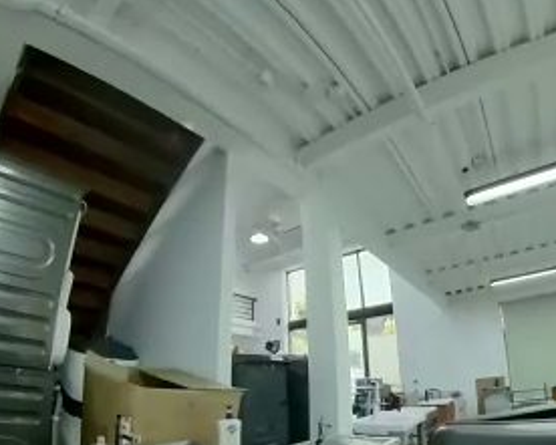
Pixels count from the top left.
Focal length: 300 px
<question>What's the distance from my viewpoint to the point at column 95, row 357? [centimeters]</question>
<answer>It's roughly 118.4 cm from the lens.</answer>
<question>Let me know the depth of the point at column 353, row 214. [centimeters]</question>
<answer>311.2 cm from the camera.</answer>
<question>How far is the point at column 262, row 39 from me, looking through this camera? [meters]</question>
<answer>I'd say 1.701 m.</answer>
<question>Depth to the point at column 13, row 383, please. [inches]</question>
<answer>Around 29.4 in.</answer>
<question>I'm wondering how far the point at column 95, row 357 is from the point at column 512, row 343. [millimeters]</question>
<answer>Straight line: 7226 mm.</answer>
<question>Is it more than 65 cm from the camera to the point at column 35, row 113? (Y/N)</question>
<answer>Y</answer>
